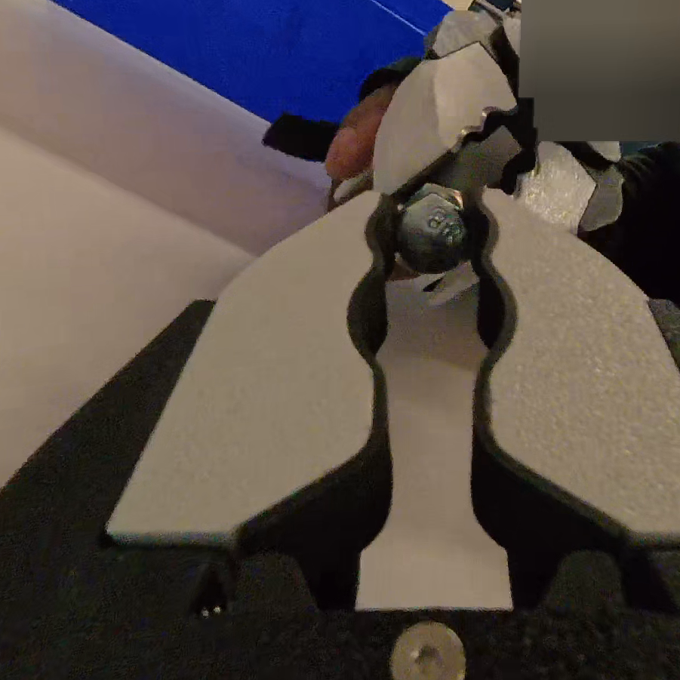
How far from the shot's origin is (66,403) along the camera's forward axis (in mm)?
191

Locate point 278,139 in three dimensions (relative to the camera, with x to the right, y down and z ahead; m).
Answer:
(-0.029, -0.103, 0.300)

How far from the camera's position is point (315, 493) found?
0.235 ft

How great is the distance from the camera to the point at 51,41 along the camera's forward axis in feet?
1.08

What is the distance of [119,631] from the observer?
0.06 metres

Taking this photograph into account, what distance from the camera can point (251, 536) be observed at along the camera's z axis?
7.0cm

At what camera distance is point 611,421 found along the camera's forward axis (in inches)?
2.94

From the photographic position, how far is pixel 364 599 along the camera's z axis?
0.19m

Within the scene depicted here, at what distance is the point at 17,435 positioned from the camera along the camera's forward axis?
0.18m

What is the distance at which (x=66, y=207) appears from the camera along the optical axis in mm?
246
